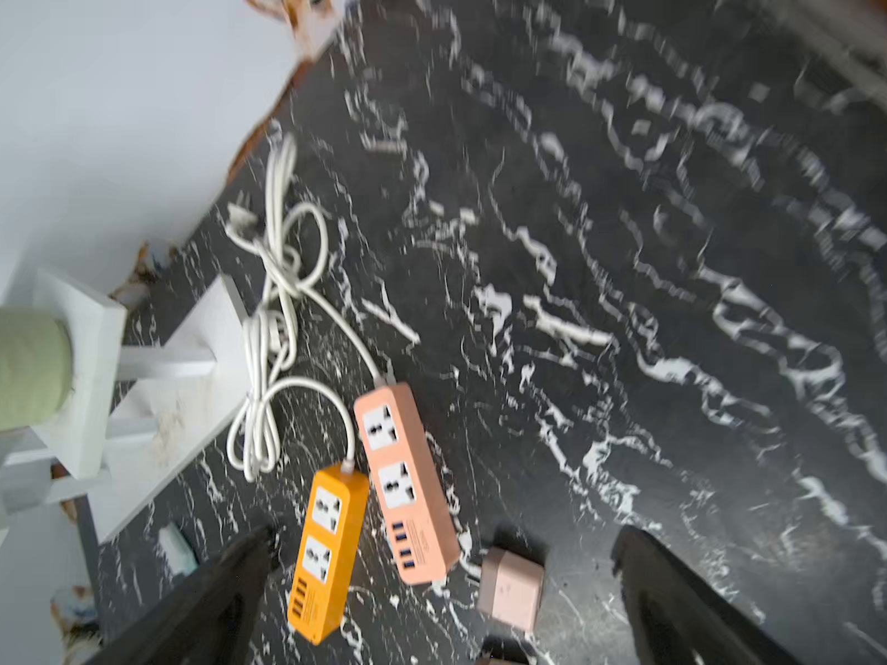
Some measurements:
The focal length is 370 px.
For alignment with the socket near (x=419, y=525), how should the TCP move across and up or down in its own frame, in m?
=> left 0.021m and down 0.190m
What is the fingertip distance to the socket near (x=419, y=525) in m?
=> 0.246m
